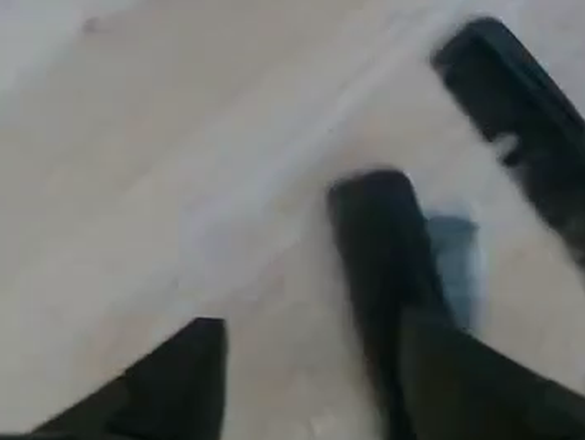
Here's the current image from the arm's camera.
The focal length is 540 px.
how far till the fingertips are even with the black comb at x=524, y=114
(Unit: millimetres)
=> 82 mm.
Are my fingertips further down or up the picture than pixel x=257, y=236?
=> Down.
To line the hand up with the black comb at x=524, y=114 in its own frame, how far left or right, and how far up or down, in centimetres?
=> 7.6 cm to the right, then 3.2 cm up.
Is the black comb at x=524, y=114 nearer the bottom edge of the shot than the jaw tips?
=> No.
